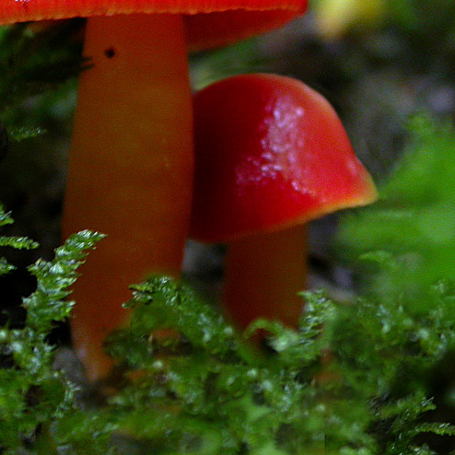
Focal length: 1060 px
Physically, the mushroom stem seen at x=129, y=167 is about 3.8 cm in length.
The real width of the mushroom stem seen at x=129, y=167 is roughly 1.2 cm.
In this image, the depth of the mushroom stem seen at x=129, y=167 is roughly 11.0 cm.
